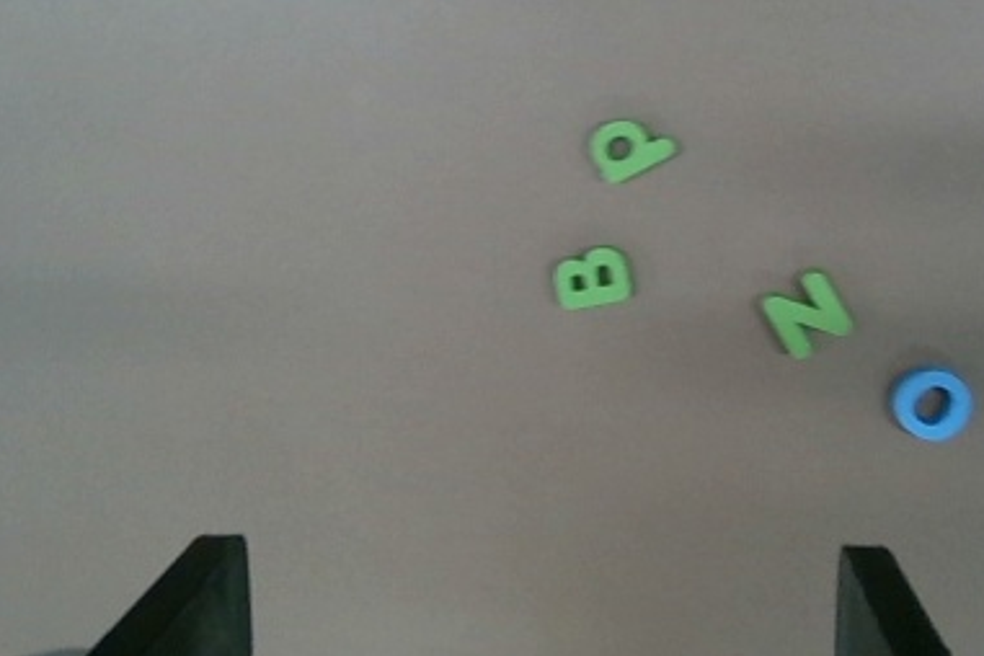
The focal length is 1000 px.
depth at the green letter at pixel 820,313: 17.3 inches
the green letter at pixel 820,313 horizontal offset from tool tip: 4.1 inches to the right
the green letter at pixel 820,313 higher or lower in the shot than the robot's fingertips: higher
